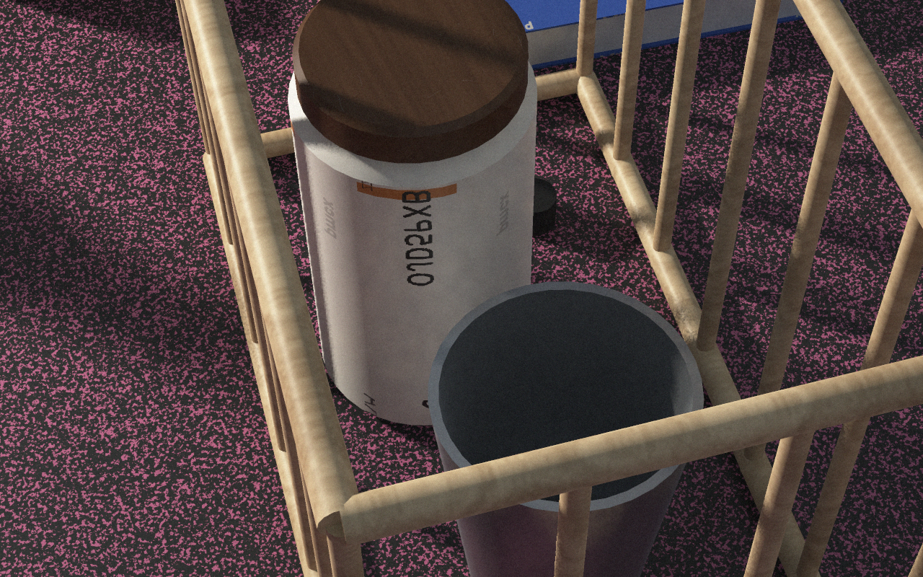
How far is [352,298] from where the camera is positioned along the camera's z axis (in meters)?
0.532

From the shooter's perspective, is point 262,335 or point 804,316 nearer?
point 262,335

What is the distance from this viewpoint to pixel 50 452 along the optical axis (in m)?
0.583

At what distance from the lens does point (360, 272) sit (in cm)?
51.8

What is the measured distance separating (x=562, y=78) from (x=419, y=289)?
0.184m

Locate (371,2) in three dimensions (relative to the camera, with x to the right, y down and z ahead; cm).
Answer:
(-2.7, -8.5, 49.6)

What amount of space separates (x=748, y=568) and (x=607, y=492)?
0.453 feet

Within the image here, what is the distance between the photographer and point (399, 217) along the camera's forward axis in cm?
49.0

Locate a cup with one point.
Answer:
(554, 394)

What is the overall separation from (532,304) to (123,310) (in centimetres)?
19.5

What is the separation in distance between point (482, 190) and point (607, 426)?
9.0 cm

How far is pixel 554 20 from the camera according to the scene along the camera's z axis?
676mm

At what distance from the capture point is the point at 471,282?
522mm

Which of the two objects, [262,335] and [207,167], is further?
[207,167]

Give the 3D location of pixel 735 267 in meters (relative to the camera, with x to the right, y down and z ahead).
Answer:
(0.103, -0.008, 0.628)

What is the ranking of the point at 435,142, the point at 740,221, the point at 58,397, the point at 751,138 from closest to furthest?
the point at 435,142, the point at 751,138, the point at 58,397, the point at 740,221

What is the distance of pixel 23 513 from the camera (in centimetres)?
56.9

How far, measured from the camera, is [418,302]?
20.62 inches
